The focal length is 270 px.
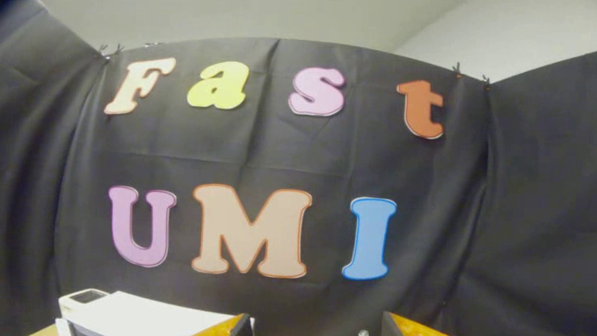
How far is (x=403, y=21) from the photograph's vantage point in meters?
1.87

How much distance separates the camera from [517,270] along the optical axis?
541 mm

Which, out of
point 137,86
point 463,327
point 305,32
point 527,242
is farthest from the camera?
point 305,32

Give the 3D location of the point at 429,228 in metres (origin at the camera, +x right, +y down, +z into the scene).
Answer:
(0.459, 0.230, 0.800)

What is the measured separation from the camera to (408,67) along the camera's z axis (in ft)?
3.12

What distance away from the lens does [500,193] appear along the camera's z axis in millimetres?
735

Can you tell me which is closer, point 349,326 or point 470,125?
point 349,326

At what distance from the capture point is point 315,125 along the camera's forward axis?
34.45 inches

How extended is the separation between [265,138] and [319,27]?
1.97 meters

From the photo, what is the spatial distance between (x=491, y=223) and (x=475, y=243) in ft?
0.36

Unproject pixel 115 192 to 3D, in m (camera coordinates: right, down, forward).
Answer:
(-0.646, 0.065, 0.740)

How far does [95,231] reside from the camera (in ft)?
2.28

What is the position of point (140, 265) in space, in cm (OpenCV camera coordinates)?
(-56.1, 35.4, 71.4)

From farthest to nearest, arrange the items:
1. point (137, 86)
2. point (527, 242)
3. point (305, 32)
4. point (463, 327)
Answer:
point (305, 32) > point (137, 86) > point (463, 327) > point (527, 242)

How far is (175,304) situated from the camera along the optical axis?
703 millimetres

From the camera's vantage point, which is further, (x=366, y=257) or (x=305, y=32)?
(x=305, y=32)

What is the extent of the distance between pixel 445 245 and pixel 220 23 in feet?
8.59

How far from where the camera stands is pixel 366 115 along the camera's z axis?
0.89m

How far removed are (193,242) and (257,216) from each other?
0.775ft

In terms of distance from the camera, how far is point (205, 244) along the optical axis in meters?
0.76

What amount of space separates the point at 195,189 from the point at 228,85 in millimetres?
437

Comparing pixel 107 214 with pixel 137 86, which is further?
pixel 137 86

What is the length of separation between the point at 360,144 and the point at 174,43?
3.127 feet
